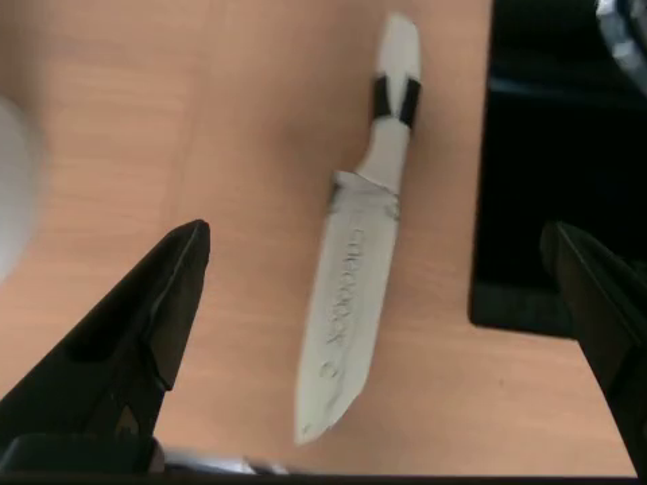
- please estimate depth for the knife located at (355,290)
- 251 millimeters
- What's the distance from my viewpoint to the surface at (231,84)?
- 303 millimeters
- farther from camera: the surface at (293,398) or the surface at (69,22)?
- the surface at (69,22)
